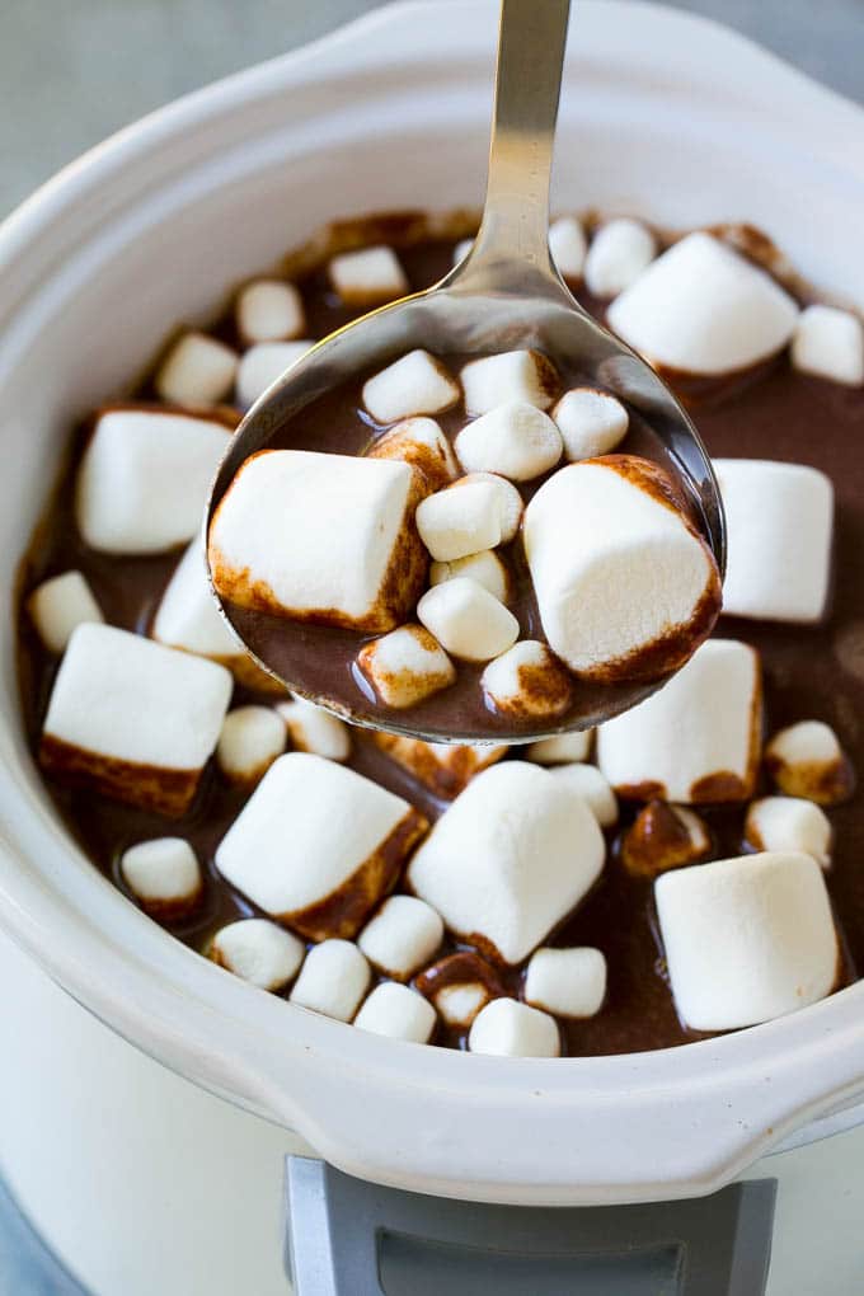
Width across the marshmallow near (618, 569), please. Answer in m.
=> 0.031 metres
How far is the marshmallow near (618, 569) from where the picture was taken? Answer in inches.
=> 12.4 inches
